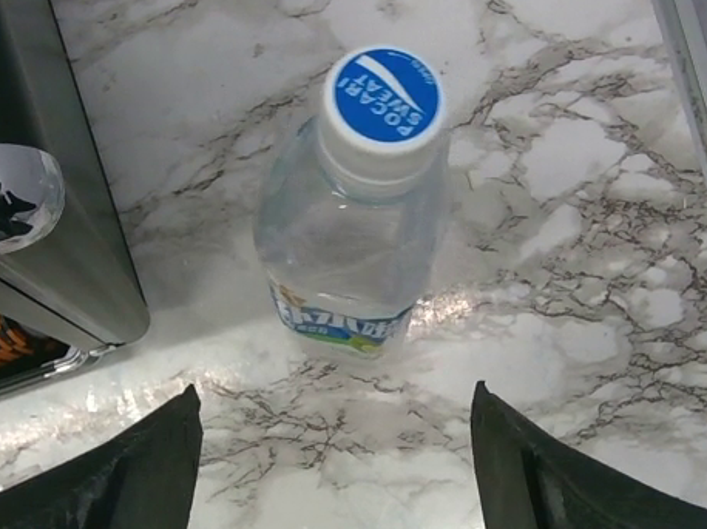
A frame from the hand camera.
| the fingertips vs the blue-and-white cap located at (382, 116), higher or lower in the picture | lower |
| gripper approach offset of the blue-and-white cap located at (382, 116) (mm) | 40 |
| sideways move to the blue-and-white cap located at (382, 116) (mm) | right by 11 |
